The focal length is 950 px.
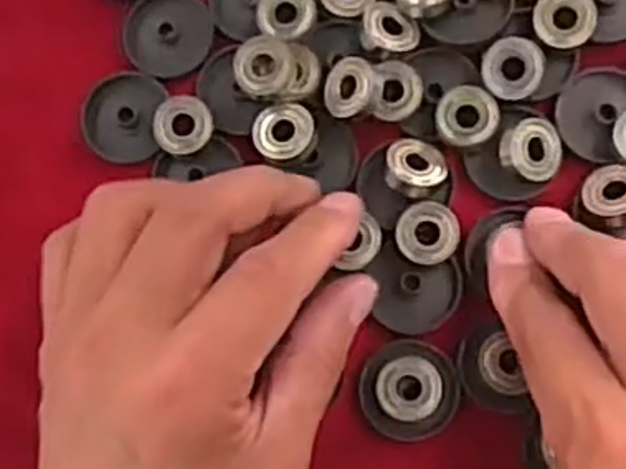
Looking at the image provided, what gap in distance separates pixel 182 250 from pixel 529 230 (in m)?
0.119

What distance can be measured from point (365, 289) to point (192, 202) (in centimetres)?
6.1

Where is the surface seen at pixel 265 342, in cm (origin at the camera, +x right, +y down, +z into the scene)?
(-1.3, 2.9, 25.6)

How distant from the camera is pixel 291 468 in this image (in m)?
0.274

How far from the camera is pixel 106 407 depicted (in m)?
0.248

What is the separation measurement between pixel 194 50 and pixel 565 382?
0.181 metres

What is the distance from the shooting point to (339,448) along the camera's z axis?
1.055ft

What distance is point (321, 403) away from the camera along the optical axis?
0.285 meters

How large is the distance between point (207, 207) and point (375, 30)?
0.361ft

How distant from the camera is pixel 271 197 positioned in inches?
11.31

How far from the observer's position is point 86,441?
0.849 ft

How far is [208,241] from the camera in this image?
266mm

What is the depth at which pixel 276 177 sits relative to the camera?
0.954 ft

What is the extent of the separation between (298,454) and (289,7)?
0.527 ft

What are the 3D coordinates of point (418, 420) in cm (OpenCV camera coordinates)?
(3.5, 6.1, 31.2)

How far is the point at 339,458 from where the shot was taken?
32.1cm

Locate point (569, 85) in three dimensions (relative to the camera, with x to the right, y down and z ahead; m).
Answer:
(0.089, -0.052, 0.335)
